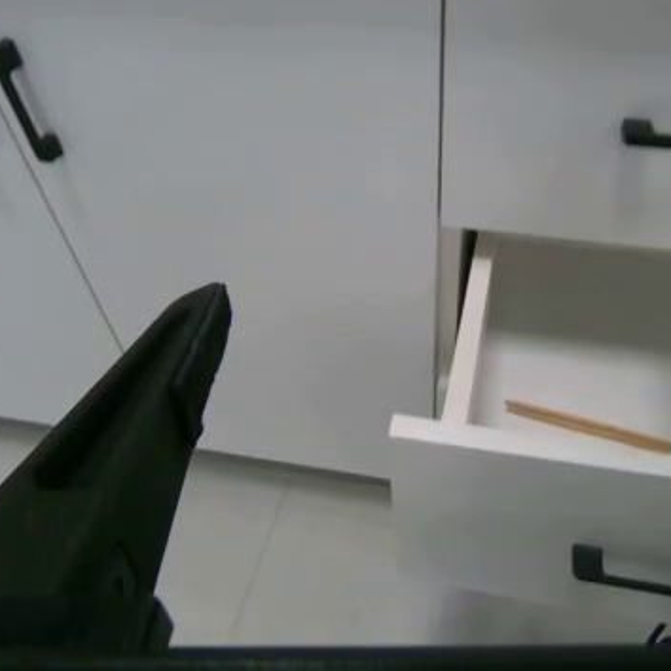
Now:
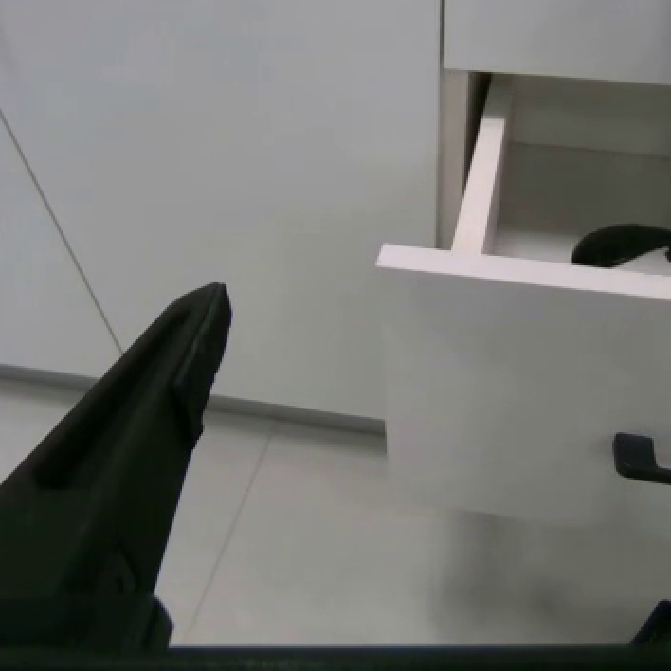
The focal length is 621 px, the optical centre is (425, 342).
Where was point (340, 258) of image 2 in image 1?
[352, 356]
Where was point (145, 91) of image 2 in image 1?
[189, 230]
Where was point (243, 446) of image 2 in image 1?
[262, 497]
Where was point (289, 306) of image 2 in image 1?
[306, 390]
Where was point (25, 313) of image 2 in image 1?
[71, 387]
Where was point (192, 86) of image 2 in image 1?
[230, 228]
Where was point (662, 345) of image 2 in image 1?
[604, 494]
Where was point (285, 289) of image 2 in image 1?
[303, 377]
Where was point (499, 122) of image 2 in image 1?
[487, 263]
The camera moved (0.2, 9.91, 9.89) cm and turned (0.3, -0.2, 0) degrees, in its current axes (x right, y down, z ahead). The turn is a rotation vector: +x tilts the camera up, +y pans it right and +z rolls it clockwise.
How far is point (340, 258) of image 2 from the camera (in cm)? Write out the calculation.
Same point in image 1: (352, 356)
Lens distortion: small
Without the rotation = (352, 356) rotated by (-0.3, 0.2, 0) degrees = (354, 359)
Parallax in y = 359 − 258 = 101 px
Pixels from centre = 359 − 342 = 17 px
Depth = (focal length × move down − pixels from centre × move ahead) / parallax = (621 × 9.91 − 17 × 9.89) / 101 = (6154.11 − 168.13) / 101 = 5985.98 / 101 = 59.3 cm
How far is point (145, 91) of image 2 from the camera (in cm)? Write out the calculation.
Same point in image 1: (189, 230)
Lens distortion: small
Without the rotation = (189, 230) rotated by (-0.3, 0.2, 0) degrees = (192, 233)
Parallax in y = 233 − 91 = 142 px
Pixels from centre = 233 − 342 = -109 px
Depth = (focal length × move down − pixels from centre × move ahead) / parallax = (621 × 9.91 − (-109) × 9.89) / 142 = (6154.11 − (-1078.01)) / 142 = 7232.12 / 142 = 50.9 cm
